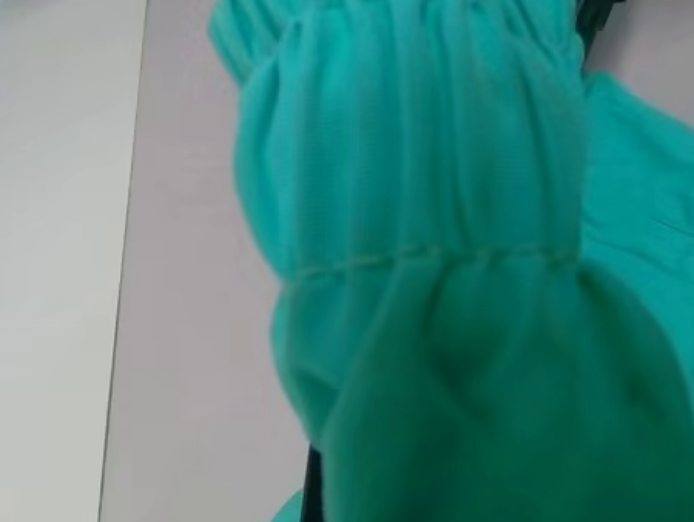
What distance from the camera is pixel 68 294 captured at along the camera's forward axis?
0.36 m

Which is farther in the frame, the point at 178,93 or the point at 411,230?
the point at 178,93

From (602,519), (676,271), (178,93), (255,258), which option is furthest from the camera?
(178,93)

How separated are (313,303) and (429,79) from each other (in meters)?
0.03

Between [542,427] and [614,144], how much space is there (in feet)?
0.79

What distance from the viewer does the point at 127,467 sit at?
27.7cm

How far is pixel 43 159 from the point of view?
17.96 inches

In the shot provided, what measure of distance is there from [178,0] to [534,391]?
542 mm

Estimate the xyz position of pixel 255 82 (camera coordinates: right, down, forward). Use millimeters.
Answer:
(-14, -26, 91)

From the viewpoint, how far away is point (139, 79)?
18.67 inches

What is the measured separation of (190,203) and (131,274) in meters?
0.05

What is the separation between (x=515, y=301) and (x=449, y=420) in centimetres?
1.5

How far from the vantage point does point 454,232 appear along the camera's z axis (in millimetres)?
63

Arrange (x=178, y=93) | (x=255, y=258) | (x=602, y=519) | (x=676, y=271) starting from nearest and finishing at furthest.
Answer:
(x=602, y=519) → (x=676, y=271) → (x=255, y=258) → (x=178, y=93)

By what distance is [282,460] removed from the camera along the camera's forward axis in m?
0.25

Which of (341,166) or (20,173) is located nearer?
(341,166)

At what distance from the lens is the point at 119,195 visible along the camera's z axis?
39.8 centimetres

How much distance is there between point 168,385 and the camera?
29.5 centimetres

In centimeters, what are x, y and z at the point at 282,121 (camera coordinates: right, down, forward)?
(-0.8, -1.9, 8.1)

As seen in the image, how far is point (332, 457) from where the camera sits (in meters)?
0.07

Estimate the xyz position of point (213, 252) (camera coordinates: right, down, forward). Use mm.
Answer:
(-73, -4, 336)

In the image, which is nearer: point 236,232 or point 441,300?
point 441,300
